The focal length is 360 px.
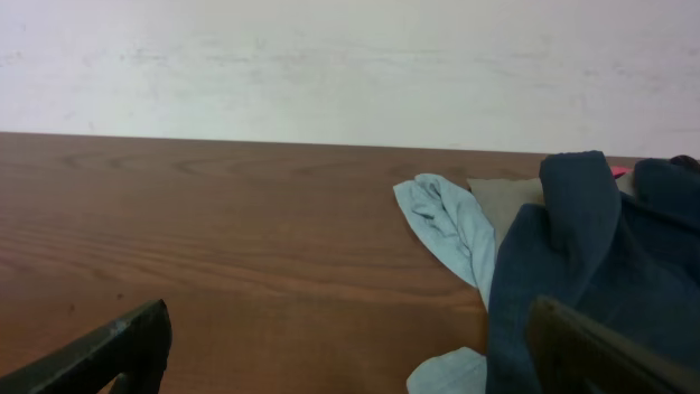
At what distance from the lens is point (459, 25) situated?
51.1cm

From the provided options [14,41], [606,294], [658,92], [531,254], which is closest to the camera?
[606,294]

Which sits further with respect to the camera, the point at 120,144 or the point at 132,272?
the point at 120,144

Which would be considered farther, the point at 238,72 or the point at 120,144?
the point at 120,144

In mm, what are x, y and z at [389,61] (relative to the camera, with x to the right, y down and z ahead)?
(59, -204, 545)

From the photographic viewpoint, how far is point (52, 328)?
0.29m

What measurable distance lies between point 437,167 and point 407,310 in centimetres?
28.5

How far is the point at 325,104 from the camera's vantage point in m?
0.59

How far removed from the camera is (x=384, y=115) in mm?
586

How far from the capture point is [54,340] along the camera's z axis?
0.28 m

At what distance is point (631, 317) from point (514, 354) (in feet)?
0.30

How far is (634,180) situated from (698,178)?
0.190ft

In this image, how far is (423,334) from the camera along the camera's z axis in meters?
0.29

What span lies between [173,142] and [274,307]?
1.462ft

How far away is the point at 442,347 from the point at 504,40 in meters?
0.44

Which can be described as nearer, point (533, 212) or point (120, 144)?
point (533, 212)

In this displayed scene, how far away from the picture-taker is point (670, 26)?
1.588ft

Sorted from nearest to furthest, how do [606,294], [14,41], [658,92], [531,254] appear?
[606,294]
[531,254]
[658,92]
[14,41]

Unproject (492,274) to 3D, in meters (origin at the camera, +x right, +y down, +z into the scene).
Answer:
(0.123, 0.067, 0.316)

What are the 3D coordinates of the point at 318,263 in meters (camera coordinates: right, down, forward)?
(-0.031, 0.067, 0.364)

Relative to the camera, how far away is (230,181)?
512 mm

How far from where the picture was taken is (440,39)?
1.715 ft

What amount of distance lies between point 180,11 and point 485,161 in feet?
1.71
